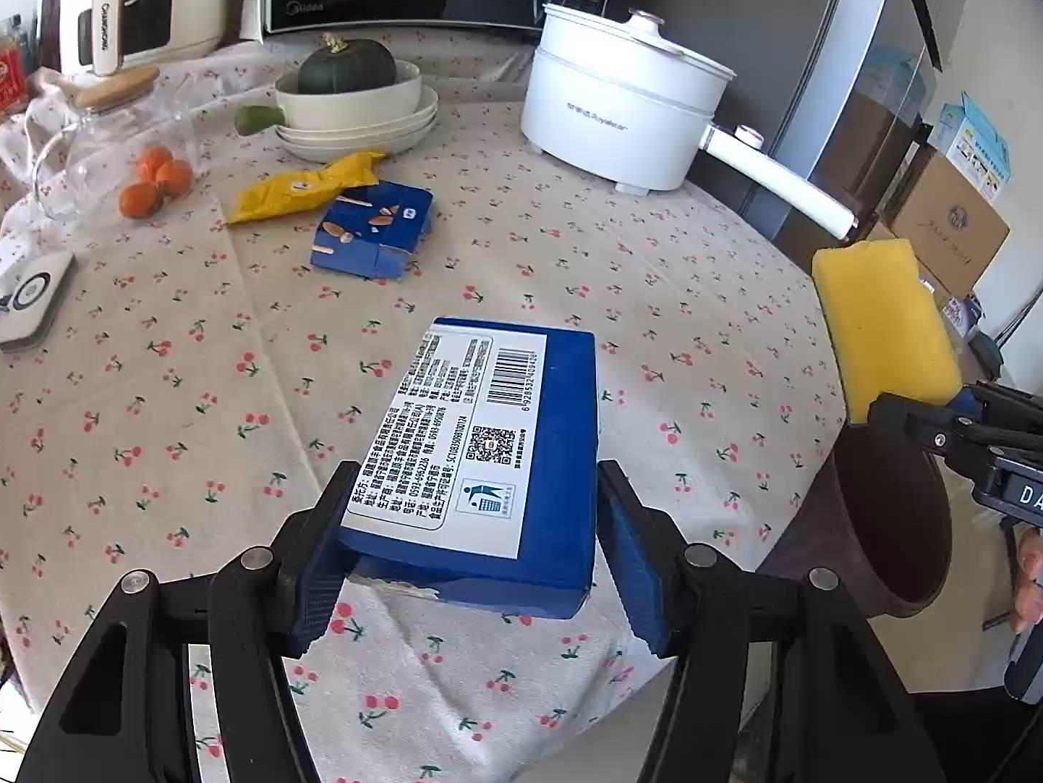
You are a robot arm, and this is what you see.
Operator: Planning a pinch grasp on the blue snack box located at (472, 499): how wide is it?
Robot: 0.054 meters.
